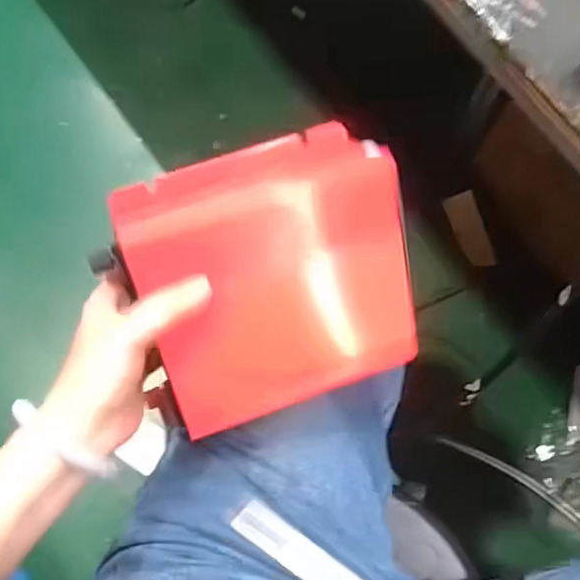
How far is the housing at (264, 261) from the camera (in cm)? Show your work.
Opposite edges: (123, 271), (399, 180)
Actual span ≈ 19.0 cm
Span in pixels = √((399 − 123)² + (271 − 180)²) = 291 px
Focal length ≈ 590 px
Distance = focal length × actual span / span in pixels = 590 × 19.0 / 291 = 38.5 cm
